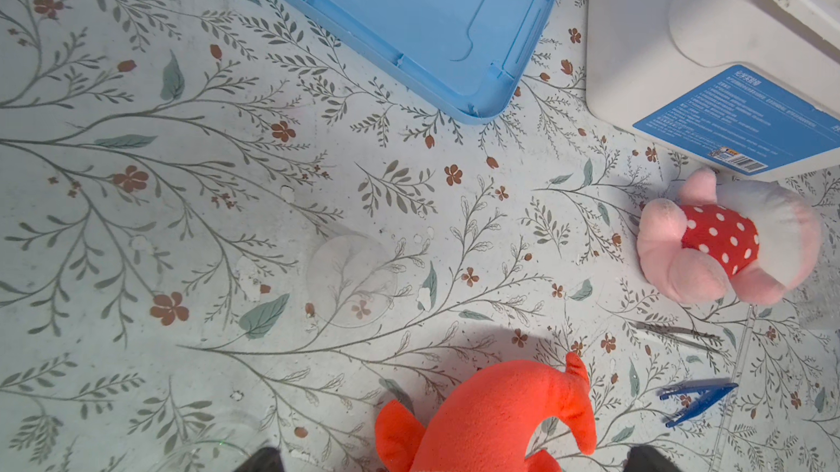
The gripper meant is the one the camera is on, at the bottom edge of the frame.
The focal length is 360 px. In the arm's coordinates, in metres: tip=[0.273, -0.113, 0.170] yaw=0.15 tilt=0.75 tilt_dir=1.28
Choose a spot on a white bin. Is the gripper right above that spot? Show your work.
White bin: at (792, 56)
Going straight down, the gripper lands at: (365, 388)
Error right in the picture ≈ 0.266 m
Error up in the picture ≈ 0.210 m
Picture right, in the arm's axes = (cos(yaw), sin(yaw)) = (cos(0.15), sin(0.15)) = (0.989, 0.149)
Picture up, in the arm's axes = (-sin(yaw), cos(yaw)) = (-0.149, 0.989)
Move = error right × picture right + error up × picture up = 0.266 × (0.989, 0.149) + 0.210 × (-0.149, 0.989) = (0.232, 0.247) m
Target = tip + move = (0.273, -0.113) + (0.232, 0.247) = (0.505, 0.134) m
Distance to move = √(0.232² + 0.247²) = 0.339 m
Lined up (within 0.02 m)? 0.339 ≥ 0.02, so no
